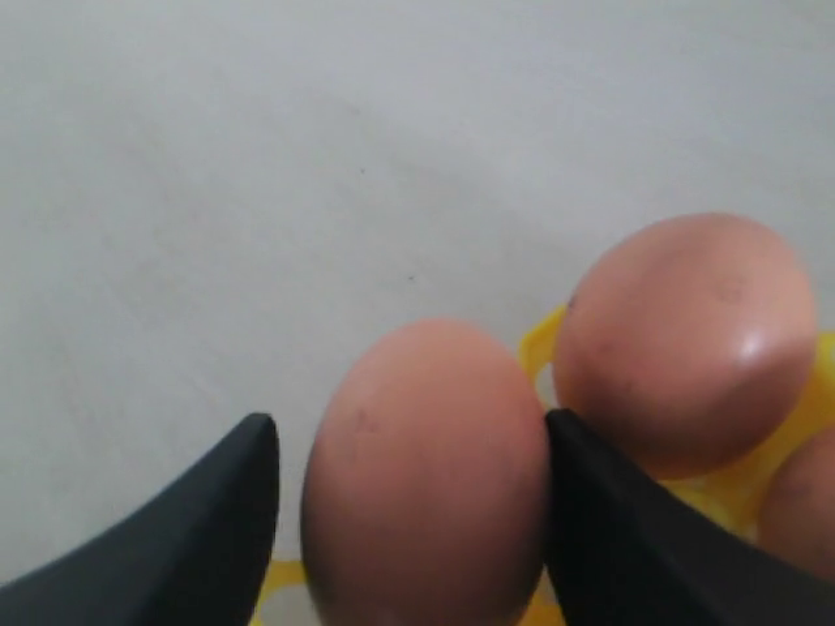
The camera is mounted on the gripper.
Question: Would shifting the brown egg at <424, 483> a little to the left in the picture bring it closer to the tray cup at <731, 489> there?
Answer: no

Question: Excluding the object nearer the right edge of the view, which one remains, the brown egg at <424, 483> or the tray cup at <731, 489>?
Answer: the brown egg

